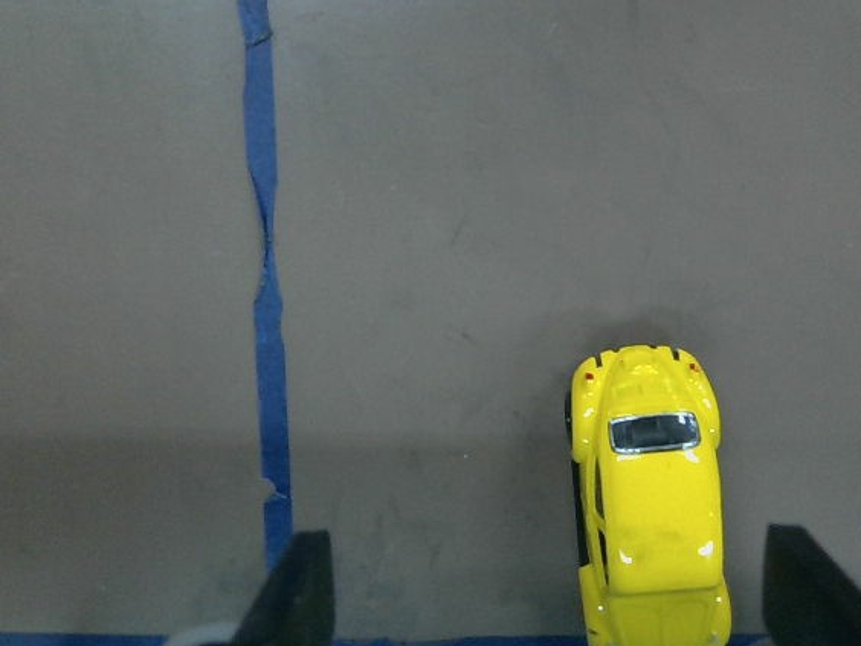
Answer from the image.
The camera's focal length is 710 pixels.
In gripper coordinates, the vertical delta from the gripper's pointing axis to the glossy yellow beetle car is 2cm up.
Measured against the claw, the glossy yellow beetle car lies right.
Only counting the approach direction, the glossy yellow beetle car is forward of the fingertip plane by 5cm.
